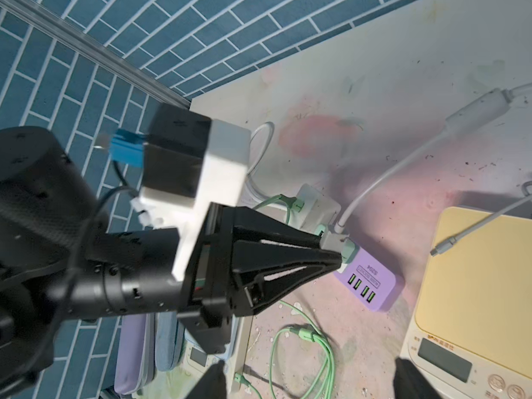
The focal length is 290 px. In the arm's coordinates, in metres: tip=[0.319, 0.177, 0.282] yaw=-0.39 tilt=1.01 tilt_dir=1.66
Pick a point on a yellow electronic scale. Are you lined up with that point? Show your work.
Yellow electronic scale: at (507, 288)
Going straight down, the gripper lands at: (454, 349)
Error right in the picture ≈ 0.053 m
Error up in the picture ≈ 0.049 m
Picture right, in the arm's axes = (cos(yaw), sin(yaw)) = (cos(-0.39), sin(-0.39)) = (0.925, -0.380)
Picture up, in the arm's axes = (-sin(yaw), cos(yaw)) = (0.380, 0.925)
Move = error right × picture right + error up × picture up = 0.053 × (0.925, -0.380) + 0.049 × (0.380, 0.925) = (0.068, 0.025) m
Target = tip + move = (0.319, 0.177) + (0.068, 0.025) = (0.387, 0.202) m
Distance to move = √(0.068² + 0.025²) = 0.072 m
Lined up (within 0.02 m)? 0.072 ≥ 0.02, so no
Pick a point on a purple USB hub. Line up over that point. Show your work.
Purple USB hub: at (372, 281)
Going straight down, the gripper lands at: (454, 349)
Error right in the picture ≈ -0.077 m
Error up in the picture ≈ 0.066 m
Picture right, in the arm's axes = (cos(yaw), sin(yaw)) = (cos(-0.39), sin(-0.39)) = (0.925, -0.380)
Picture up, in the arm's axes = (-sin(yaw), cos(yaw)) = (0.380, 0.925)
Move = error right × picture right + error up × picture up = -0.077 × (0.925, -0.380) + 0.066 × (0.380, 0.925) = (-0.046, 0.090) m
Target = tip + move = (0.319, 0.177) + (-0.046, 0.090) = (0.273, 0.267) m
Distance to move = √((-0.046)² + 0.090²) = 0.101 m
Lined up already (within 0.02 m)? 0.101 ≥ 0.02, so no
